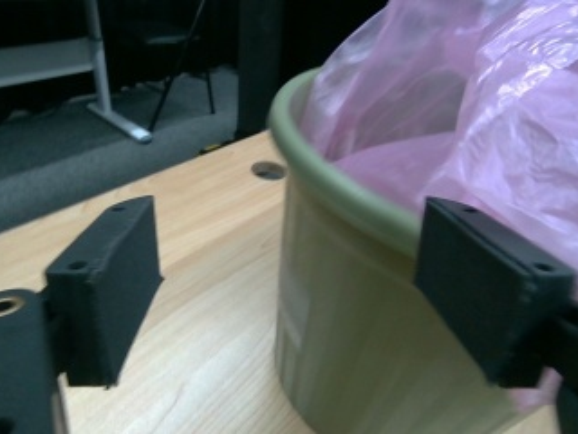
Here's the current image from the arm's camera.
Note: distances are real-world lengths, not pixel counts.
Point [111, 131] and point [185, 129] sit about 0.37 m from each other.
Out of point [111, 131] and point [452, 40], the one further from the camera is point [111, 131].
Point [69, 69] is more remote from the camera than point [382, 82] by 1.57 m.
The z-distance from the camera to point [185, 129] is 2.01 m.
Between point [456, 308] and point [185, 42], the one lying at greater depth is point [185, 42].
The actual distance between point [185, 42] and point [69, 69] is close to 0.56 m.
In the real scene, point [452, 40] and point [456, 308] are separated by 0.15 m, point to point.
